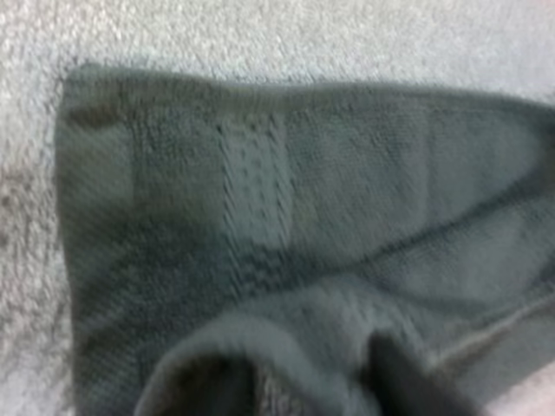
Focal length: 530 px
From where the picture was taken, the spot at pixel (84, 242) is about 0.10 metres away.
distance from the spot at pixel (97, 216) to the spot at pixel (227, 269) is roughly 0.03 metres
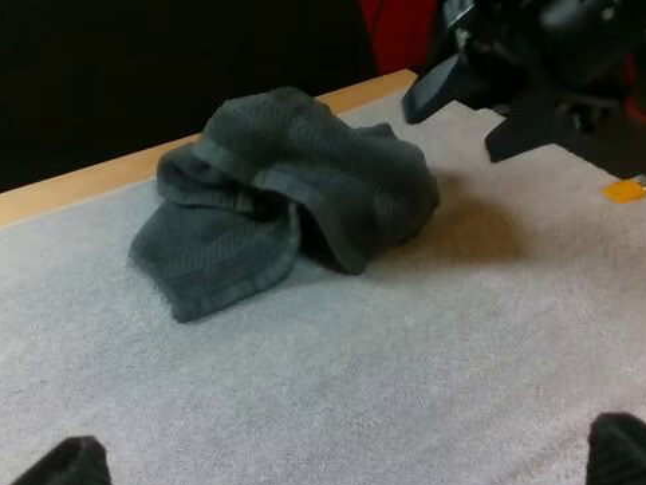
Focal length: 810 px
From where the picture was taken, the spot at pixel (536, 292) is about 0.67 metres away.
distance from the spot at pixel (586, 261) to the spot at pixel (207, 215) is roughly 0.33 metres
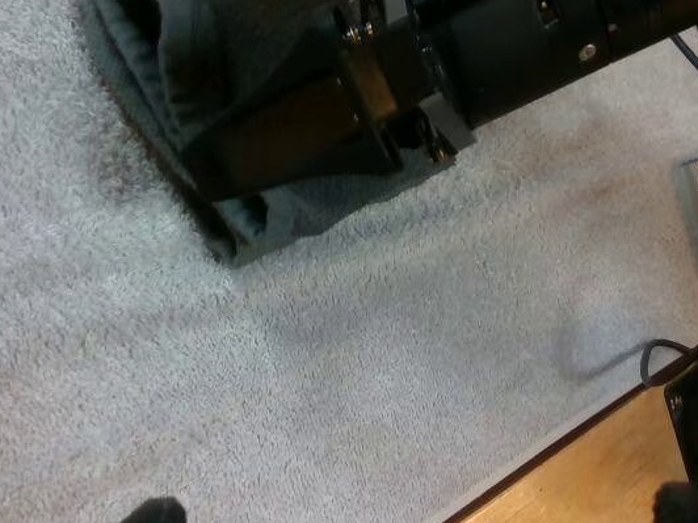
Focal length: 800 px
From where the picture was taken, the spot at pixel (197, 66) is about 0.33 metres away.
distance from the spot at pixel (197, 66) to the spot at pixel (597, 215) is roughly 0.29 metres
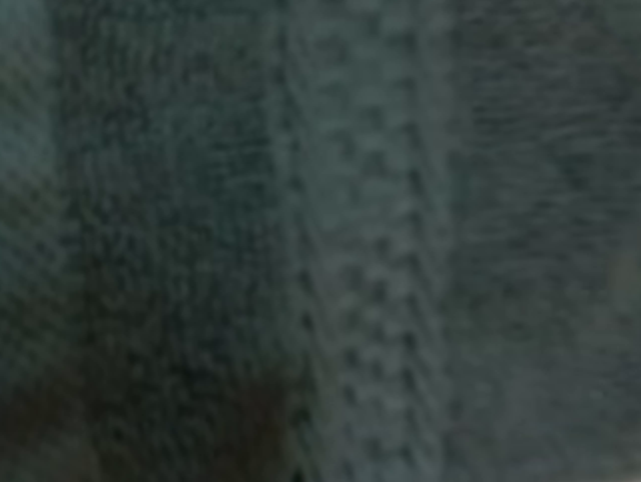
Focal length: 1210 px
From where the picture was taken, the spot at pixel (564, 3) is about 0.17 metres away.
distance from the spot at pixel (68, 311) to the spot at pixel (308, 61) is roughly 0.04 metres
